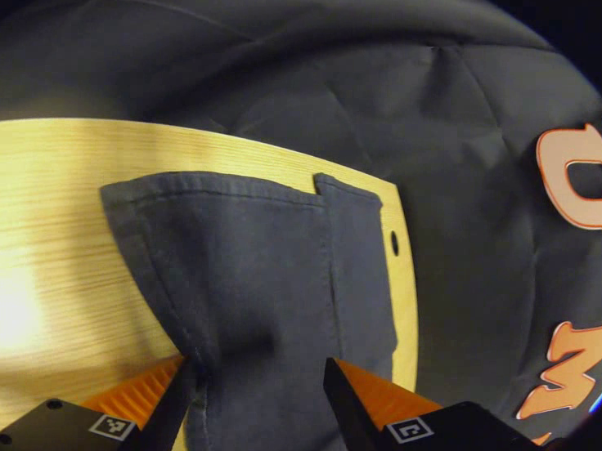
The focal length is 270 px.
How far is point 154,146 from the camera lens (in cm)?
14.6

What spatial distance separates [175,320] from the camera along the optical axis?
13.0cm

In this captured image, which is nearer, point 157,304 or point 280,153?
point 157,304

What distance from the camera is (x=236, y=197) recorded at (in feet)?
0.63

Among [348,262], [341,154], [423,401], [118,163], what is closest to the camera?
[423,401]

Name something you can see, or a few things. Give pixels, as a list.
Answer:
- wooden table (23, 200)

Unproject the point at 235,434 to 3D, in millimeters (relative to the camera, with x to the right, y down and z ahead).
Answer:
(-40, 172, 128)

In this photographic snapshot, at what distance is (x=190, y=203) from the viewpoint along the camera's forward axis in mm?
156

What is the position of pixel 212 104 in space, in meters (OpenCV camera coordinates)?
(-0.249, -0.429, 0.686)

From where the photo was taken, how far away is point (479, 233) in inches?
22.19

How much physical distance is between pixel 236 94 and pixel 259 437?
2.741 feet

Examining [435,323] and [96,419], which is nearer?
[96,419]

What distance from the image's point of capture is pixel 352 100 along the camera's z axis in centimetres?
64.3

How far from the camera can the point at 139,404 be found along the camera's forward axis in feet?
0.21

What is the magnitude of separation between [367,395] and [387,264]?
1.333ft

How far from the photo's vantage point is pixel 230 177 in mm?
192

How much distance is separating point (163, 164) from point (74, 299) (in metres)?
0.11

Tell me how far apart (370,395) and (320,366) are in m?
0.15
